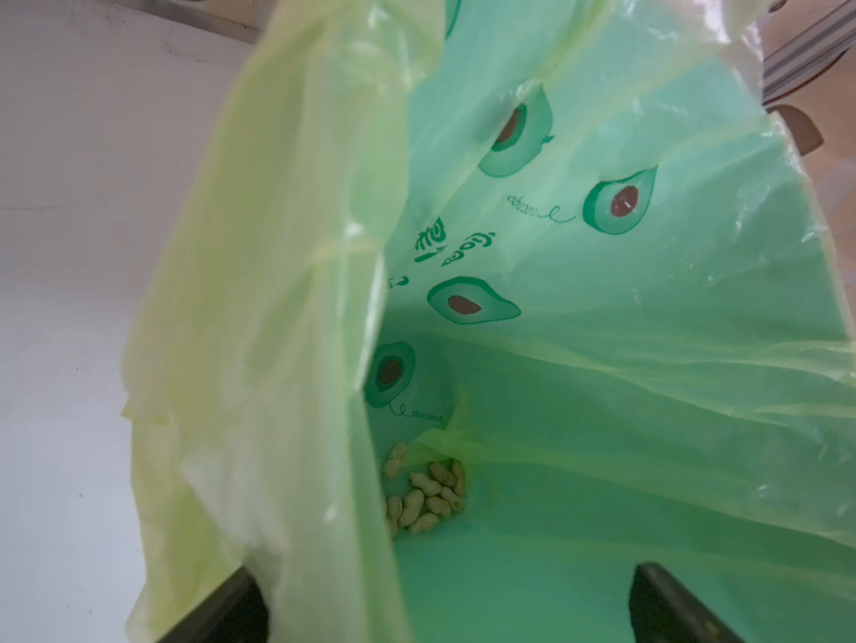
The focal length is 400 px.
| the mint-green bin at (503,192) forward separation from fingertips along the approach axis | 4.3 in. |
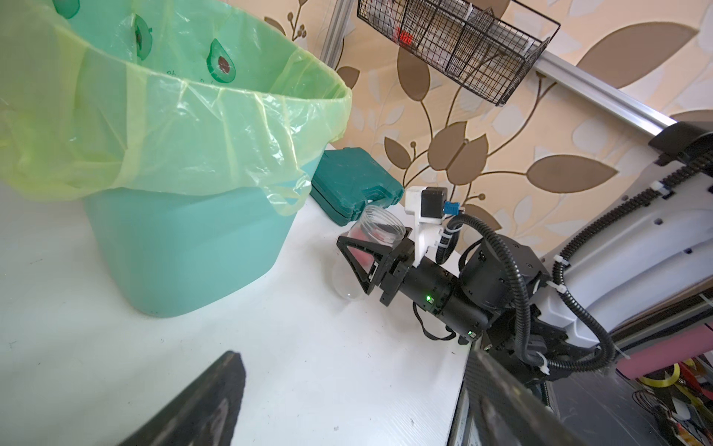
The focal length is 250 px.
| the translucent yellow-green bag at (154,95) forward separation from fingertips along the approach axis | 2.9 in. |
